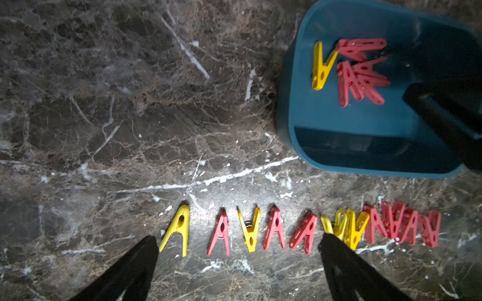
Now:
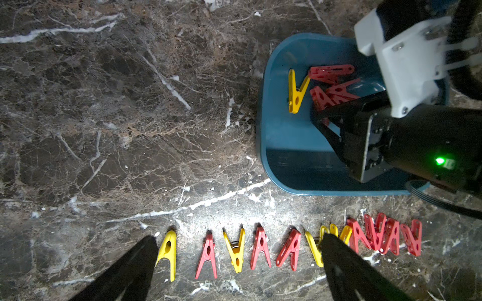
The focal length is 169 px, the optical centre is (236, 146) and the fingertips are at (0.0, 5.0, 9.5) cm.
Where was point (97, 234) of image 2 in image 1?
[108, 204]
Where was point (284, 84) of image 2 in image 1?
[309, 57]
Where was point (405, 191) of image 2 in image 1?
[430, 175]
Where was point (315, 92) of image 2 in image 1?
[342, 68]
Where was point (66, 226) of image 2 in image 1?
[76, 193]
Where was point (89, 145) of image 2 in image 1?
[102, 109]
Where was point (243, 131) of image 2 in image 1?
[263, 106]
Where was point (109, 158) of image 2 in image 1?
[122, 125]
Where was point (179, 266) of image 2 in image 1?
[190, 242]
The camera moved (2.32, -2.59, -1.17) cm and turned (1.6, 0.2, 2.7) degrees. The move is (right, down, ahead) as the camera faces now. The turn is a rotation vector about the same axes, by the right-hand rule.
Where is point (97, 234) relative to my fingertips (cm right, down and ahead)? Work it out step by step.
Same point in image 1: (108, 204)
Lens distortion: small, but non-square pixels can throw off triangulation
Depth ≈ 21.6 cm
Right of the camera ≈ -17.8 cm
Down from the camera ≈ 10.6 cm
Offset = (right, down, depth) - fingertips = (-17.8, 10.6, 21.6) - (0.0, 5.0, 9.5) = (-17.8, 5.6, 12.1) cm
Would closing now pinch that exact spot? no
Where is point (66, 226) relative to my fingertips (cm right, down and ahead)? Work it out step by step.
Same point in image 1: (76, 193)
Lens distortion: small, but non-square pixels can throw off triangulation
Depth ≈ 21.0 cm
Right of the camera ≈ -21.1 cm
Down from the camera ≈ 9.4 cm
Offset = (right, down, depth) - fingertips = (-21.1, 9.4, 21.0) - (0.0, 5.0, 9.5) = (-21.1, 4.4, 11.5) cm
Would closing now pinch that exact spot? no
